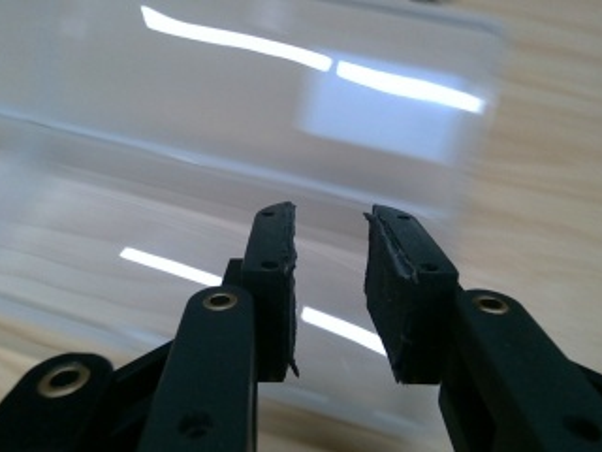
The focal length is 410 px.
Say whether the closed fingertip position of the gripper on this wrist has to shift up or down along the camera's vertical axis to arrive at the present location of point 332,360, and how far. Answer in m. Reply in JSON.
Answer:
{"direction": "down", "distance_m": 0.039}

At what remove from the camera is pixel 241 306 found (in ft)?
0.232

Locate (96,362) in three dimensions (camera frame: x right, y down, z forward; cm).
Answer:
(-3.1, 2.1, 6.2)

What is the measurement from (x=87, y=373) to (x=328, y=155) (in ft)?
0.483

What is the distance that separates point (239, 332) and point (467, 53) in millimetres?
239

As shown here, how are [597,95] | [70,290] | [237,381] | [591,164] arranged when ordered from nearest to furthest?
[237,381] → [70,290] → [591,164] → [597,95]

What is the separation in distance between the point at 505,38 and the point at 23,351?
29.5 cm

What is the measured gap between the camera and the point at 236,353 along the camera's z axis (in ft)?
0.196

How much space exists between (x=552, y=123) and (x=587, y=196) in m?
0.048

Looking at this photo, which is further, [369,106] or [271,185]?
[369,106]

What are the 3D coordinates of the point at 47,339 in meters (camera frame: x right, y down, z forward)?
(-0.085, 0.038, 0.136)

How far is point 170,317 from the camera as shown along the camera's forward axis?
0.466ft

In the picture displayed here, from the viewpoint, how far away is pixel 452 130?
20.3 centimetres

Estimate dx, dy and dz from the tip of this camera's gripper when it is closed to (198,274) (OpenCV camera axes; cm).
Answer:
(-4.6, 1.1, 4.0)

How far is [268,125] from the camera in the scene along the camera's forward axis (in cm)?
19.8

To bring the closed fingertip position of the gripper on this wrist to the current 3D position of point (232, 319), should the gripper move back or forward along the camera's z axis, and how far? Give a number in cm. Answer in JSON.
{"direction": "back", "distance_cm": 4.5}

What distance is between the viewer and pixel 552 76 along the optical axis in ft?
0.768

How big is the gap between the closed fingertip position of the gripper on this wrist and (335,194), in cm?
6.8

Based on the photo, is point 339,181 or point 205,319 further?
point 339,181

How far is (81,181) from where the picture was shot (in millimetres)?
173

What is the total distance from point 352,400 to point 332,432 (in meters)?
0.012

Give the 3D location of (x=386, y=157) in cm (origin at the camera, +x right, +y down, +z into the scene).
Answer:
(4.0, -3.2, 19.1)

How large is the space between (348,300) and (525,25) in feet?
0.762

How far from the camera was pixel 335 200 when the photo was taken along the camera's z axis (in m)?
0.175

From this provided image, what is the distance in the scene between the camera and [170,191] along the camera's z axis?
0.172 metres

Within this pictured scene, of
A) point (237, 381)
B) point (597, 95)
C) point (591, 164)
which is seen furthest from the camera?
point (597, 95)

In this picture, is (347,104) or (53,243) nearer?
(53,243)
